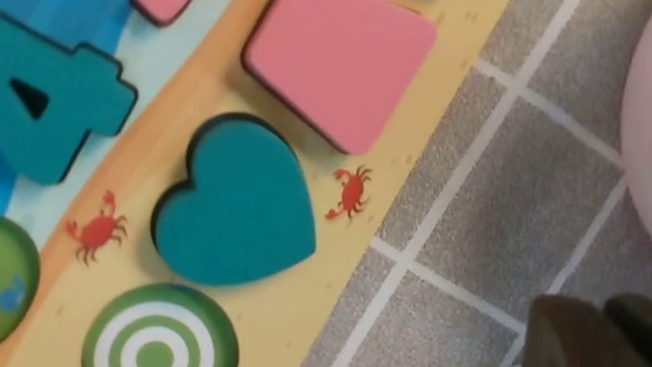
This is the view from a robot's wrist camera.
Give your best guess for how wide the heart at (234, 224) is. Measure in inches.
1.3 in.
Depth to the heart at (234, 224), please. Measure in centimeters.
17.6 cm.
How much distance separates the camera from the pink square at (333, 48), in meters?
0.170 m.
